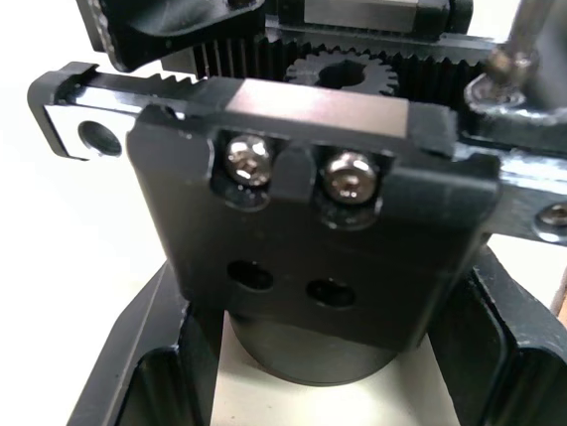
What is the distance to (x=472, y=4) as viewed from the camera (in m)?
0.061

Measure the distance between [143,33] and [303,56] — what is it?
2.4 centimetres

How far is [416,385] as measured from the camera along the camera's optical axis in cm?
8.5

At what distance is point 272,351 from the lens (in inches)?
2.87

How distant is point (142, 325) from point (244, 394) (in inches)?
1.37

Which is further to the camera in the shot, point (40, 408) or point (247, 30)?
point (40, 408)

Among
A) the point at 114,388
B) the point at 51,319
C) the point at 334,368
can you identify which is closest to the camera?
the point at 114,388

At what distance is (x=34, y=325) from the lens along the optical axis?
96 mm

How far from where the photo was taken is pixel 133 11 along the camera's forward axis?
5.4 cm

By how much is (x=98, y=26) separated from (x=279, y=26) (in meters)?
0.027

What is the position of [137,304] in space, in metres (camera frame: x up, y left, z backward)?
(-0.015, 0.024, -0.065)

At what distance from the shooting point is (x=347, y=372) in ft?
0.254

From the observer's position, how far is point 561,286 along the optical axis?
0.100m

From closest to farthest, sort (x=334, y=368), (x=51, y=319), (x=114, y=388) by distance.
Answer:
(x=114, y=388) → (x=334, y=368) → (x=51, y=319)

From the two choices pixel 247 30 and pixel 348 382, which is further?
pixel 348 382

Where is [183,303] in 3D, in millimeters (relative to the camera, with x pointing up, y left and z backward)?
(-15, 16, -64)

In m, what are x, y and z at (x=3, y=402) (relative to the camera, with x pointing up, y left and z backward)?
(-0.041, 0.060, -0.084)

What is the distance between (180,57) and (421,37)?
0.125ft

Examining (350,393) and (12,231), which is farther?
(12,231)

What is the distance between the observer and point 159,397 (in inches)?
2.35

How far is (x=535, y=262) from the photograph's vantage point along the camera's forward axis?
104 mm

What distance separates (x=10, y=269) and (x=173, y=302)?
0.070m
